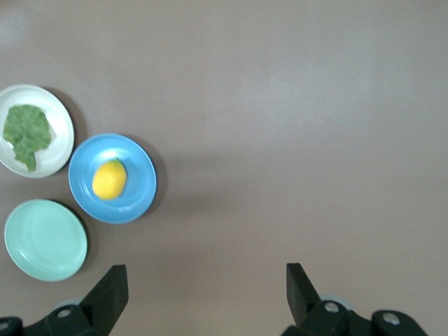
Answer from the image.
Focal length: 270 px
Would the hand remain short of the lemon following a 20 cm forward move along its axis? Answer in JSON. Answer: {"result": true}
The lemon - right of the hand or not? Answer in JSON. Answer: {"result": false}
